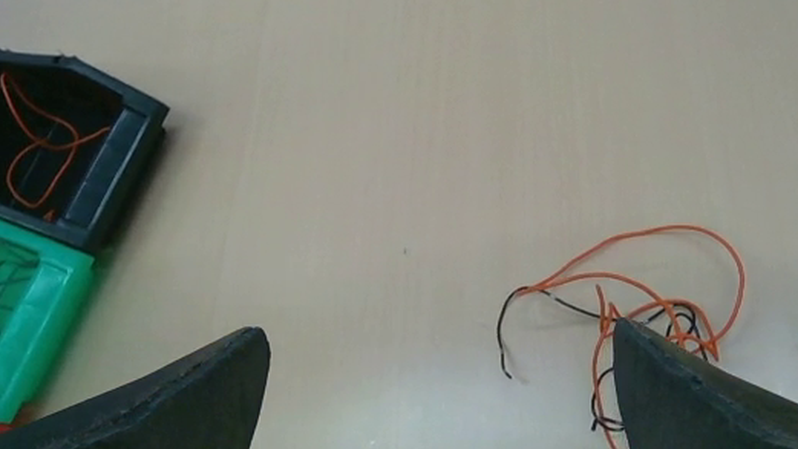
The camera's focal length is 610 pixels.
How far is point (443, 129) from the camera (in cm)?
37.7
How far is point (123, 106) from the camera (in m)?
0.431
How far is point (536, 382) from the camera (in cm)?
30.1
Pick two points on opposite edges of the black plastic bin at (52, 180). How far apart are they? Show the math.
Actual size ≈ 12.1 cm
Edge pixels: (16, 223), (78, 60)
Size in pixels = √((78 − 16)² + (223 − 60)²) = 174 px
